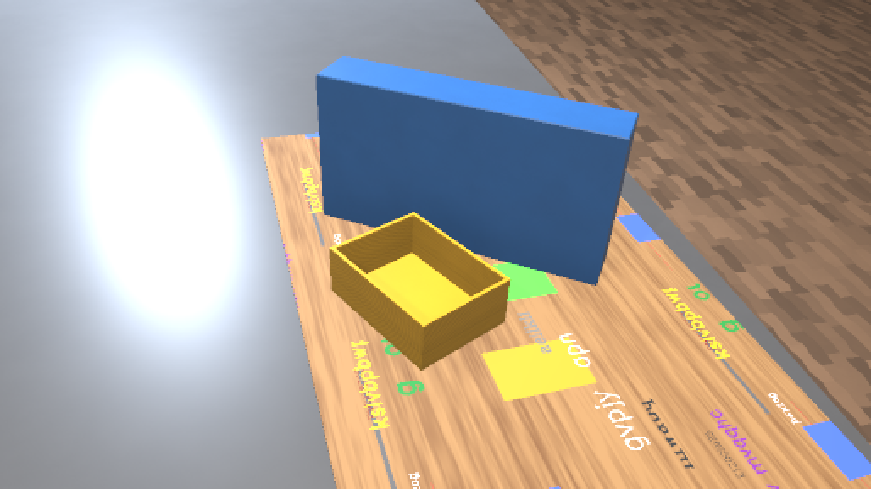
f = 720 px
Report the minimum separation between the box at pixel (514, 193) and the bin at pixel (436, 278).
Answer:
roughly 0.016 metres
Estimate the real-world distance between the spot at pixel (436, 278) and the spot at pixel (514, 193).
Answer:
roughly 0.077 metres
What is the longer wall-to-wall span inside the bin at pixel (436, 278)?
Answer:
roughly 0.087 metres
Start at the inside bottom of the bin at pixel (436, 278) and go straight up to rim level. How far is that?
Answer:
roughly 0.032 metres
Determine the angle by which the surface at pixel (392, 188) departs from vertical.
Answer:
roughly 0 degrees
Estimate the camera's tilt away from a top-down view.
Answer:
roughly 54 degrees
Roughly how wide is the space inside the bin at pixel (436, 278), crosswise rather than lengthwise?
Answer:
roughly 0.064 metres
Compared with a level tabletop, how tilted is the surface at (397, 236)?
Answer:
roughly 90 degrees
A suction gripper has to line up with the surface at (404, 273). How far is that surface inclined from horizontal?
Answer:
roughly 0 degrees
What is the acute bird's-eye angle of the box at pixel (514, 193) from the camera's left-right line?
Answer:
roughly 21 degrees
